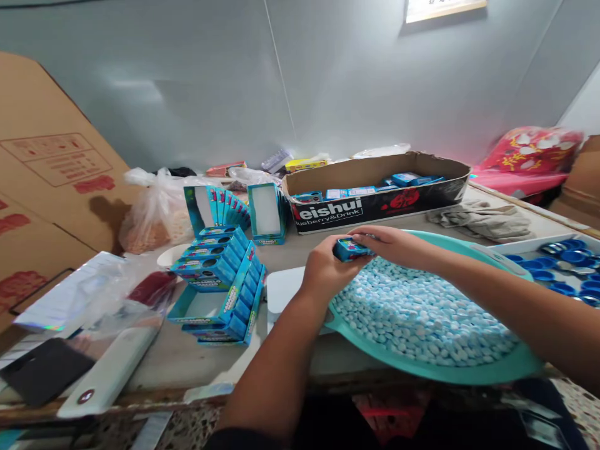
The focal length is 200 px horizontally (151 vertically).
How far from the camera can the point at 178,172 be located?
3.511ft

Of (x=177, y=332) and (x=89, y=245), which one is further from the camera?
(x=89, y=245)

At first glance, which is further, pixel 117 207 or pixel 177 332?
pixel 117 207

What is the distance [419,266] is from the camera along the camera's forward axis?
10.33 inches

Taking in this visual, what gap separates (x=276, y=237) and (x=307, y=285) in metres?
0.329

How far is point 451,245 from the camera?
0.362 m

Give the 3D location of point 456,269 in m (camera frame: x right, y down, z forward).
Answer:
(0.190, 0.072, 0.243)

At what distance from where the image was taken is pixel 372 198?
0.515 m

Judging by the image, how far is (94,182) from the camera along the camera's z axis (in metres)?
0.670

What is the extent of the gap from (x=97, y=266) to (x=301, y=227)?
59.2cm

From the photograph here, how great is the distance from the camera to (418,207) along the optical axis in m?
0.587

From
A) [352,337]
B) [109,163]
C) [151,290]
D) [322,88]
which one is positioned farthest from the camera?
[322,88]

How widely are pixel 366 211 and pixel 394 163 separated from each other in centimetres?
39.5

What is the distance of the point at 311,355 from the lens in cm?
27.4

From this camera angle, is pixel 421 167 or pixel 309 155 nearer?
pixel 421 167

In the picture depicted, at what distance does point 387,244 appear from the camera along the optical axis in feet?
0.946

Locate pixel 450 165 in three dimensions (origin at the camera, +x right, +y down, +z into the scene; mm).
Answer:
(451, -237, 592)

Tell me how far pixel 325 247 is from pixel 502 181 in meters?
1.484

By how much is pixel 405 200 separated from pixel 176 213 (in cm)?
75.1

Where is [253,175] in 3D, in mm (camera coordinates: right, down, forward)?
(-226, -315, 958)

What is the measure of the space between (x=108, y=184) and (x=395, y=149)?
1319 mm

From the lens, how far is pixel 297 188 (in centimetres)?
82.4

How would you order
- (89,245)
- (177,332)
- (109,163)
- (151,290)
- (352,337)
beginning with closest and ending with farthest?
(352,337) < (177,332) < (151,290) < (89,245) < (109,163)
